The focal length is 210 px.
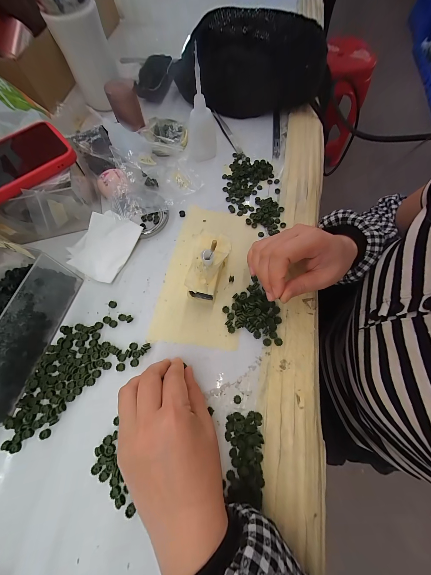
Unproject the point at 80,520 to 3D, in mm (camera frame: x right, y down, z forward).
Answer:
(-124, 214, 190)

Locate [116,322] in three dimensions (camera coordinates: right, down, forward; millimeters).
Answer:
(-120, 43, 252)

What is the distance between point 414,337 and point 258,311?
14.1 cm

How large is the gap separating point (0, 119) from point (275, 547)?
506mm

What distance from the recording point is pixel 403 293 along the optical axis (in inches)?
8.15

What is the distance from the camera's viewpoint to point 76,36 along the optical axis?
312 millimetres

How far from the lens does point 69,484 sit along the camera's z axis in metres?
0.198

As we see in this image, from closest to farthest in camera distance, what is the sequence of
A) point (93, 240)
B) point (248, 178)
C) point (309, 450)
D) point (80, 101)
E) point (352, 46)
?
point (309, 450) → point (93, 240) → point (248, 178) → point (80, 101) → point (352, 46)

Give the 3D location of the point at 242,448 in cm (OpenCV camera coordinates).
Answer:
(2.6, 15.5, 19.9)

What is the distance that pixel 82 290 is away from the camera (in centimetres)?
26.8

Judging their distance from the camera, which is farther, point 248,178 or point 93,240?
point 248,178

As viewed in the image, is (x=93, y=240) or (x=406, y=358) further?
(x=93, y=240)

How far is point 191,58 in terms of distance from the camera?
0.375 metres

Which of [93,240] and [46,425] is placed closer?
[46,425]

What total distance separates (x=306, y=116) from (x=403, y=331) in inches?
15.41

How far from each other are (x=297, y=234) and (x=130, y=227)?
213 millimetres

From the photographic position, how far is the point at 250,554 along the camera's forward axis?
0.125 metres

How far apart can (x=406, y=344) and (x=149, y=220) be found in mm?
330

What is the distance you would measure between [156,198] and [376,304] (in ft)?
1.042

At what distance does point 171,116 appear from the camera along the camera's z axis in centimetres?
37.2

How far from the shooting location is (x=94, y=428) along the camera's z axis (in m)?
0.214

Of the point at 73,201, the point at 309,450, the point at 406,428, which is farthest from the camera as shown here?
the point at 73,201

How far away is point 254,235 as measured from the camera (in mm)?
295
